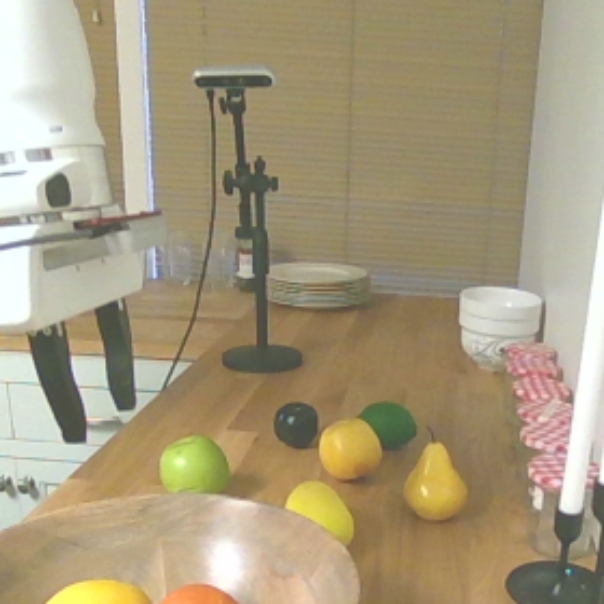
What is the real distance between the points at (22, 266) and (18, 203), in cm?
4.3
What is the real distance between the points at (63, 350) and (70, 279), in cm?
5.5
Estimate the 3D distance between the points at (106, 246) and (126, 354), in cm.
9.5
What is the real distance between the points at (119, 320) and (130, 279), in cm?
3.9
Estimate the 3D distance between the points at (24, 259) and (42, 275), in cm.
2.6
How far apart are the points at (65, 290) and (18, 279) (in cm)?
5.5
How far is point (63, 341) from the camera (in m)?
0.642
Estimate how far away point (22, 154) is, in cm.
61.4
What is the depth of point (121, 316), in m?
0.737
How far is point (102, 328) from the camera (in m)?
0.732
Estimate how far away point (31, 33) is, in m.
0.598
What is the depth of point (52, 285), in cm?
61.9
